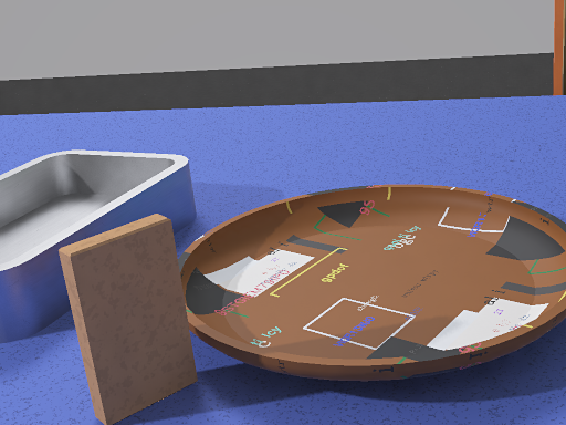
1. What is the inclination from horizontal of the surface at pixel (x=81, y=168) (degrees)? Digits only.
90
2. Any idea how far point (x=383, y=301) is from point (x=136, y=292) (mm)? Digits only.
113
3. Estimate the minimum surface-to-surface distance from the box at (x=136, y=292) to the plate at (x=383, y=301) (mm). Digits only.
5
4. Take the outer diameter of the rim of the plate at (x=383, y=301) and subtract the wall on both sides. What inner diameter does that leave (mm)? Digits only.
171
